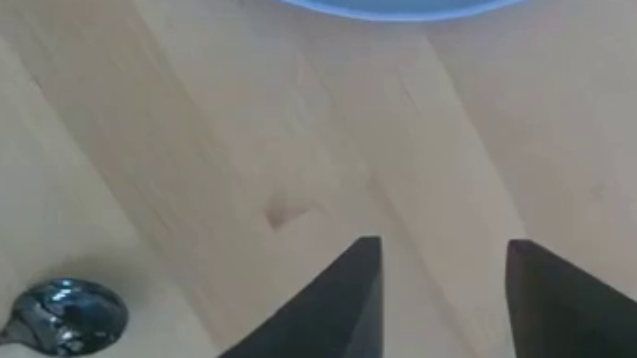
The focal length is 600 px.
The camera is separated from point (x=431, y=247) by 26.7cm.
Relative to the camera, point (x=156, y=245) sits at a depth of 26.1cm.
The estimated depth of point (x=353, y=138) from the camera is 25.5cm.
In camera coordinates, point (x=398, y=243) has a depth of 26.6cm.
The distance from the camera to point (x=166, y=54) is 24.4cm.
From where the picture was taken, point (x=253, y=104) is about 25.0cm away.
